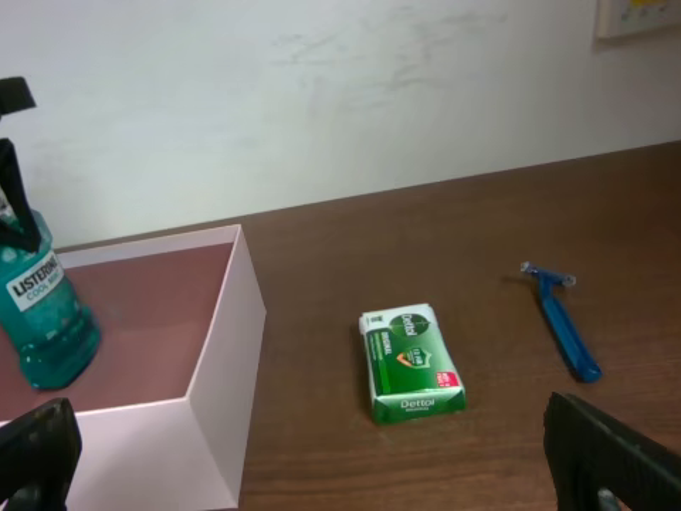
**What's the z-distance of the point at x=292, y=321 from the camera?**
Measured from the camera, the point at x=292, y=321 is 40.8 centimetres away.

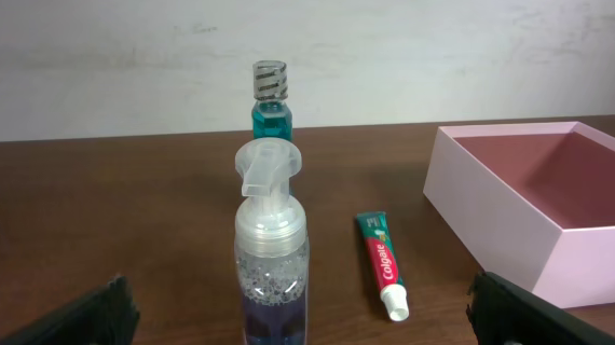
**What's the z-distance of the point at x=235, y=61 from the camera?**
Measured from the camera, the point at x=235, y=61 is 56.8 centimetres away.

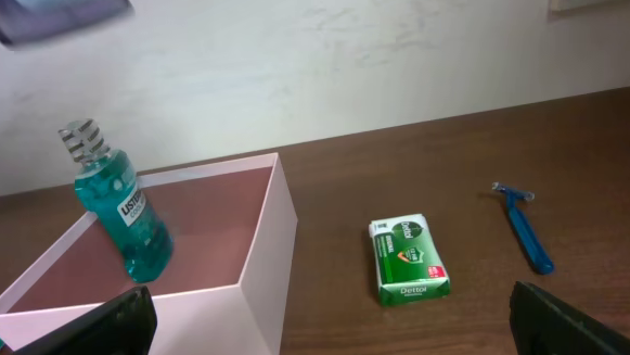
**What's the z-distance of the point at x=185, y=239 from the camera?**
Measured from the camera, the point at x=185, y=239 is 44.5 centimetres away.

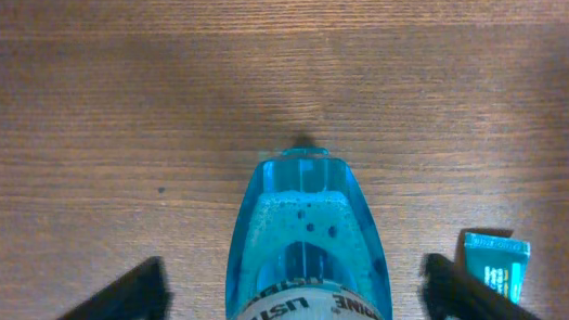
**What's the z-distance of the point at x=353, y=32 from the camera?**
Measured from the camera, the point at x=353, y=32 is 20.3 centimetres away.

